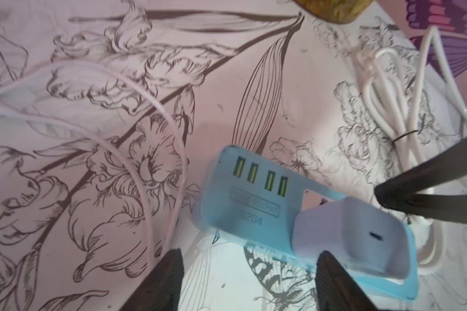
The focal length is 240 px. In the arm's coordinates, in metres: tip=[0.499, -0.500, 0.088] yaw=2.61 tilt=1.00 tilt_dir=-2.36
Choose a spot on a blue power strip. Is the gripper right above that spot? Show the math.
Blue power strip: at (251, 192)
Going straight down, the gripper lands at: (212, 263)
Gap right in the picture ≈ 0.014 m
Gap up in the picture ≈ 0.036 m
Picture right, in the arm's axes = (cos(yaw), sin(yaw)) = (cos(2.61), sin(2.61)) = (-0.862, 0.507)
Picture up, in the arm's axes = (-sin(yaw), cos(yaw)) = (-0.507, -0.862)
Move = gap right · picture right + gap up · picture up = 0.014 · (-0.862, 0.507) + 0.036 · (-0.507, -0.862) = (-0.030, -0.024) m
Target = tip + move = (0.499, -0.500) + (-0.030, -0.024) = (0.469, -0.524) m
Length of the move = √((-0.030)² + (-0.024)²) = 0.038 m
Lined up (within 0.02 m)? 0.038 ≥ 0.02, so no
